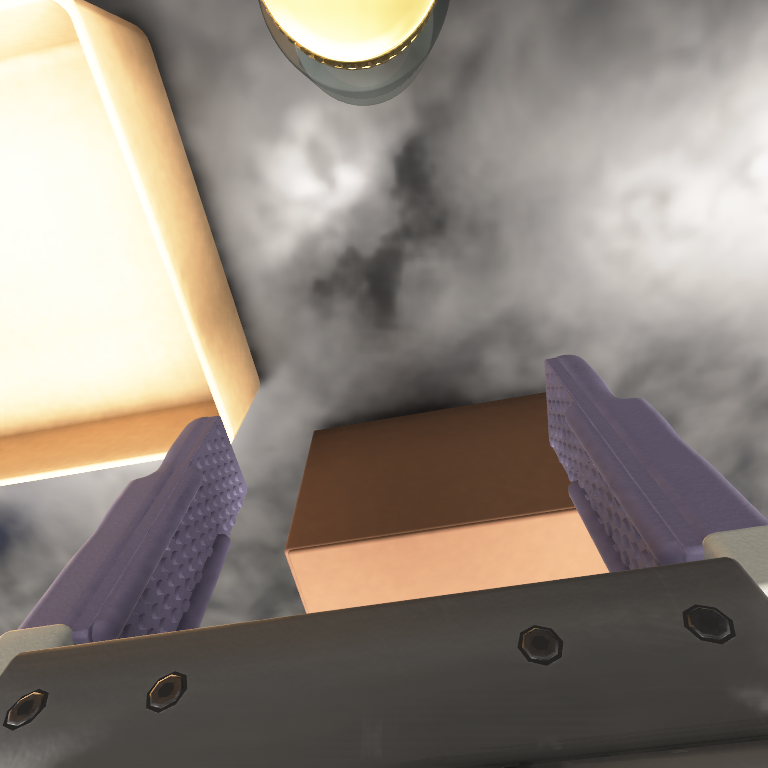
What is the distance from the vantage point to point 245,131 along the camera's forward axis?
23.5cm

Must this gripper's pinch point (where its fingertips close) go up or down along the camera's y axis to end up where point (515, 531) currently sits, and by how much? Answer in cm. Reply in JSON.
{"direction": "down", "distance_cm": 4.7}

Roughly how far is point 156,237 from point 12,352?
145mm

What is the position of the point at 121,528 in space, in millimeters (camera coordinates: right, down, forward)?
(-55, 30, 107)

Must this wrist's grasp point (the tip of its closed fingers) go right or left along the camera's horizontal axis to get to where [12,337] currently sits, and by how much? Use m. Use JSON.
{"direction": "left", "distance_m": 0.200}

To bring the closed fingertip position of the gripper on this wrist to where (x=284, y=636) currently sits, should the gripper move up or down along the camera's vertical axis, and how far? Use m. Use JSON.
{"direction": "down", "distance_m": 0.018}

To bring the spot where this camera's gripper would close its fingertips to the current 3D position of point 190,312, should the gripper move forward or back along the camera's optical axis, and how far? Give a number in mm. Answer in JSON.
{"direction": "forward", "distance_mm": 58}

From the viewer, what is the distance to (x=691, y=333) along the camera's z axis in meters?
0.28

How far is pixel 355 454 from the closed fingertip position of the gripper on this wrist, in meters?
0.12

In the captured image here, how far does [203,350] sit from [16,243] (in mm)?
123

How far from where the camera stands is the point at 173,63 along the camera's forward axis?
22.3cm

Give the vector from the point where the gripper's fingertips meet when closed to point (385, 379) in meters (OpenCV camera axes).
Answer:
(0.000, -0.016, 0.136)

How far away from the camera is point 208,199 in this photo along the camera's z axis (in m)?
0.25

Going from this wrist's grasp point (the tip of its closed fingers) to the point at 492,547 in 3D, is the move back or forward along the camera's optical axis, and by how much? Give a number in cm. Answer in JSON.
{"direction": "forward", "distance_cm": 5.7}

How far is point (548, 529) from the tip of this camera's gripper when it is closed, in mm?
96

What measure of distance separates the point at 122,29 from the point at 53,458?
0.642ft

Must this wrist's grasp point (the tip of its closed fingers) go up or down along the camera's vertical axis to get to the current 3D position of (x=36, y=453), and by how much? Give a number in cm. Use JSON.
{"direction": "down", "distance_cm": 2.3}

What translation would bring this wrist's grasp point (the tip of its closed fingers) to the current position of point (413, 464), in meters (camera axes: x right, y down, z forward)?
(0.014, 0.027, 0.099)

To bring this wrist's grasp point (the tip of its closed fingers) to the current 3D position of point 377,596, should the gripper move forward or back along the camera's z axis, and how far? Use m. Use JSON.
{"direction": "forward", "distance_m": 0.068}

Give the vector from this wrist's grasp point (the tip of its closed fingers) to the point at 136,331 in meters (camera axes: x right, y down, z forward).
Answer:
(-0.133, -0.041, 0.118)
